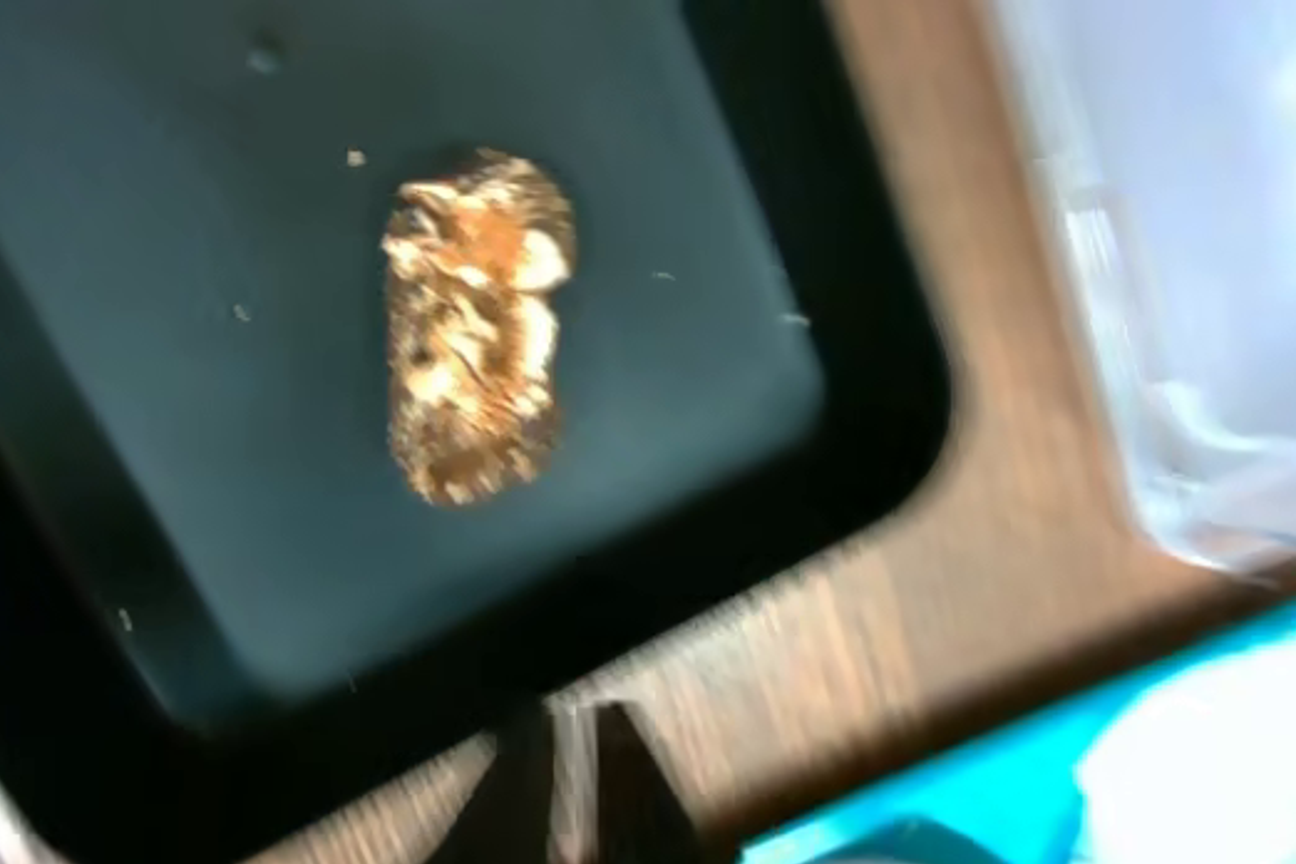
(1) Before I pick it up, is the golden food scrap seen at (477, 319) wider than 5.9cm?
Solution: No.
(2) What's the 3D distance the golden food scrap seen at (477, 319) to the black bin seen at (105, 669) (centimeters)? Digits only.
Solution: 11
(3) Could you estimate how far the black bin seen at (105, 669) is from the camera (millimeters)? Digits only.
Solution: 169
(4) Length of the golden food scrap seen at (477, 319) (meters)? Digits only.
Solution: 0.08
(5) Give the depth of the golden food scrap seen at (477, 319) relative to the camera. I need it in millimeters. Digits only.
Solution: 171
